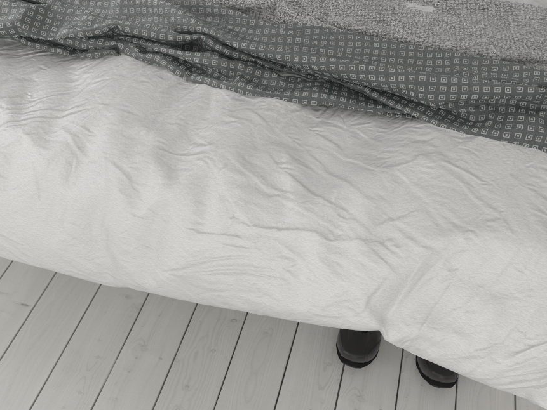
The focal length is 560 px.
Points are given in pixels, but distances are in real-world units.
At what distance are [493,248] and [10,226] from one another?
39.9 inches

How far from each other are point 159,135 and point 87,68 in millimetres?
334

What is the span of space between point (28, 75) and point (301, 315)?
0.93m

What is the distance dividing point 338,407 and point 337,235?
0.51 m

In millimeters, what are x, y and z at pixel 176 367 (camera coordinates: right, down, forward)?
(-250, 417, 1447)

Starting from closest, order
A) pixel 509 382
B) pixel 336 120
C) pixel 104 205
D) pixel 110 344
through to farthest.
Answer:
1. pixel 509 382
2. pixel 104 205
3. pixel 336 120
4. pixel 110 344

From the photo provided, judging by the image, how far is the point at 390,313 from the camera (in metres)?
1.11

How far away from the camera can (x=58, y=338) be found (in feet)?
4.95

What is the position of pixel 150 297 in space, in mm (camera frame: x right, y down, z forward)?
(-344, 262, 1589)

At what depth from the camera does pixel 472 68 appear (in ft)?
4.33

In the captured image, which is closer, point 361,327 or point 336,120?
point 361,327

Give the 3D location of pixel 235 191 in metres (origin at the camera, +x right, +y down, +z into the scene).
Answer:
(-0.08, -0.03, 1.17)

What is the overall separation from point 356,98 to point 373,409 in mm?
756

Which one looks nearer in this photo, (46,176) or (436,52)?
(46,176)

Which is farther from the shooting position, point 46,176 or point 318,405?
point 318,405

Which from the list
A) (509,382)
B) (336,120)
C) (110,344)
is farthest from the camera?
(110,344)

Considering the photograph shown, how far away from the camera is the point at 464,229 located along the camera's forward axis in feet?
3.55

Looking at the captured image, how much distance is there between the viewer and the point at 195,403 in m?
1.38

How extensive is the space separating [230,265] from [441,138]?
54 cm

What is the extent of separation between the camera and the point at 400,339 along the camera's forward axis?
1100 millimetres

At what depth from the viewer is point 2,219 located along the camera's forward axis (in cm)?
125

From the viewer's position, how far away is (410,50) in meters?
1.39

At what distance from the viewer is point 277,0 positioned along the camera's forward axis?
4.95 ft
